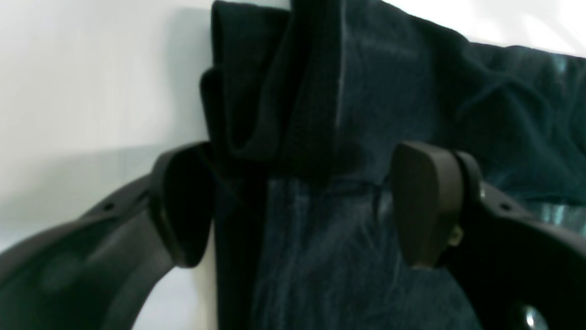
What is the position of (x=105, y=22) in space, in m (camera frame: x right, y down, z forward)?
(-0.065, -0.049, 0.108)

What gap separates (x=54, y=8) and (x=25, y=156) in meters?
0.050

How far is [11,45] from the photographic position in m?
0.100

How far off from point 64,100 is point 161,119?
0.030 meters

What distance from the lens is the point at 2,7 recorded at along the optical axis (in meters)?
0.101

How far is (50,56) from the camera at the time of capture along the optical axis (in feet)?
0.339

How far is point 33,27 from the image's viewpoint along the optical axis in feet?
0.336

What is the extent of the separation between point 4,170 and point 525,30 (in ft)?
0.872

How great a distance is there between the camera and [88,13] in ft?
0.351

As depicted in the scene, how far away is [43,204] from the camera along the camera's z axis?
103mm

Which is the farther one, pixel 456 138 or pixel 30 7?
pixel 456 138

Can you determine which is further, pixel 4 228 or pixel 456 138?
pixel 456 138

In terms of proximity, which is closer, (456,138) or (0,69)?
(0,69)

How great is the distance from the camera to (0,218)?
10.0 centimetres

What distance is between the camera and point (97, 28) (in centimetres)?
10.8

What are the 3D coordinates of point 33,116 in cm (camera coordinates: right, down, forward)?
(-8.5, -1.6, 10.2)

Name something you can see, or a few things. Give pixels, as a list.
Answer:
- shirt [295,101]
